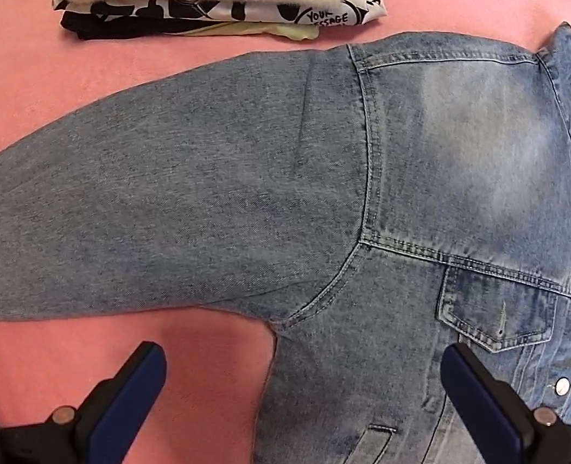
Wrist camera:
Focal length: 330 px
### What's the 3D distance point (x=363, y=378) to point (x=428, y=106) in millimeters?
211

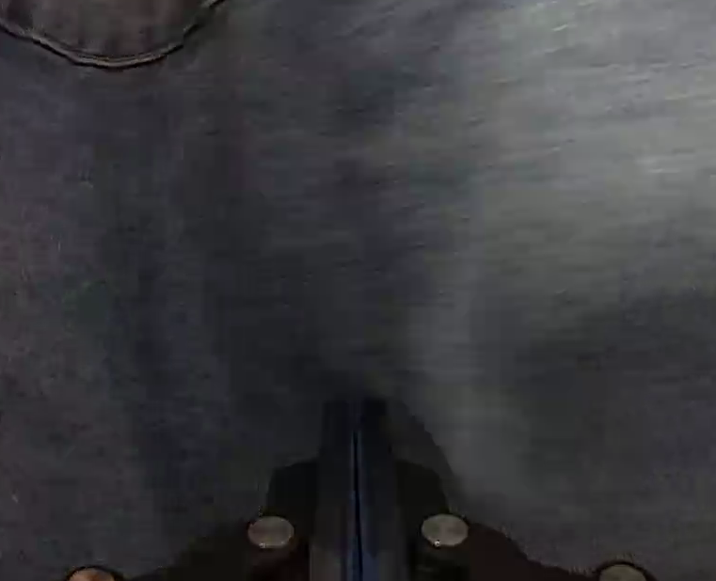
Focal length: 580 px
### What's the 3D distance point (x=305, y=257) to point (x=302, y=506) in millimeters?
63

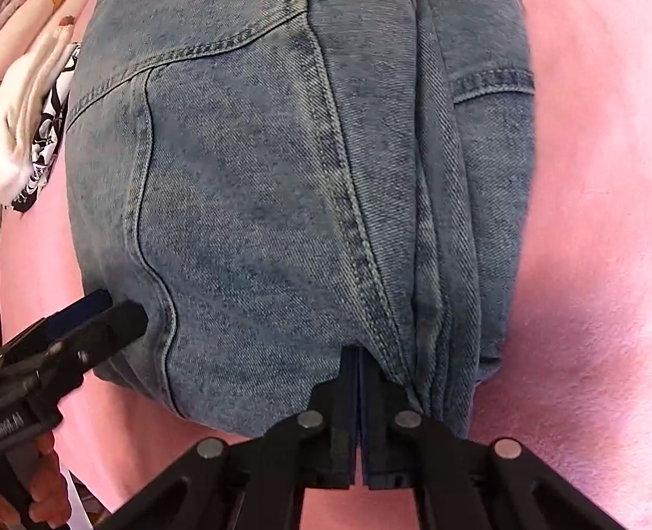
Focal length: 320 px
### What's the 3D distance point (x=517, y=273) to point (x=156, y=124) in millimeters?
179

